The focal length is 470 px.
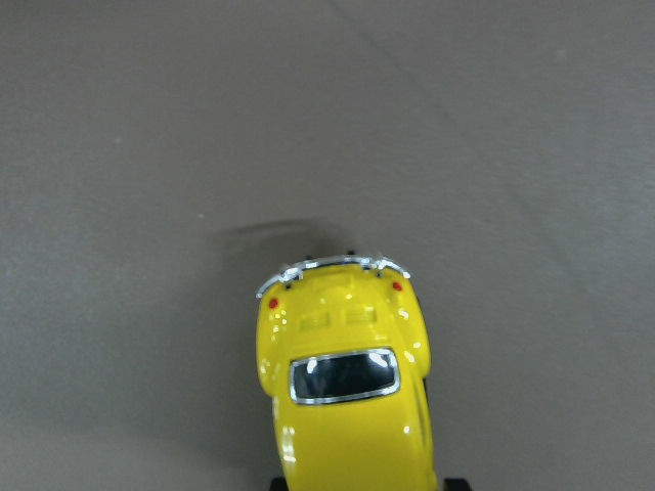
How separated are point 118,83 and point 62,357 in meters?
0.105

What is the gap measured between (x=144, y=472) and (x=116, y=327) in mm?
61

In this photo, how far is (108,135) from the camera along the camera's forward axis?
0.166 m

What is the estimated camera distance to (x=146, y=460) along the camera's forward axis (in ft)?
0.620

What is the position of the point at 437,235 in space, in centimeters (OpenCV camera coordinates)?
(4.1, -0.3, 17.6)

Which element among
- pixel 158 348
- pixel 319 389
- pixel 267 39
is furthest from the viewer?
pixel 158 348

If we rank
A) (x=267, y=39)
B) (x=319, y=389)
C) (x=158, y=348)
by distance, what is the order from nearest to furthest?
(x=319, y=389)
(x=267, y=39)
(x=158, y=348)

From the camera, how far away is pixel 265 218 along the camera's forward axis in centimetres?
17.3

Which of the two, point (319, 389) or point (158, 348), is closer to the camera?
point (319, 389)

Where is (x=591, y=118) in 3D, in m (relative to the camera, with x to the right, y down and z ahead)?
(0.095, -0.045, 0.170)

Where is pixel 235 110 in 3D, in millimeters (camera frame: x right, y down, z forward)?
(-32, -47, 165)

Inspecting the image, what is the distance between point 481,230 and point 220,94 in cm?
10.6

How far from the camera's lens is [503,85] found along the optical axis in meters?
0.167

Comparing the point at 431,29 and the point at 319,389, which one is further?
the point at 431,29

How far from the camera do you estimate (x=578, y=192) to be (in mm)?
174

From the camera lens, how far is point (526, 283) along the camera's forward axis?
177 millimetres

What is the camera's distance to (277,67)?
163mm

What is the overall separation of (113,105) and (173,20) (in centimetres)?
3.6

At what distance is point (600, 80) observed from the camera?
168mm

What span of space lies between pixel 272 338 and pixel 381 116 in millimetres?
88

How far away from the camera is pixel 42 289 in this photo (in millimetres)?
176

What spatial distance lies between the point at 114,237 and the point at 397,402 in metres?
0.118

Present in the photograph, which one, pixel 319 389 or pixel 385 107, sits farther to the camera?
pixel 385 107
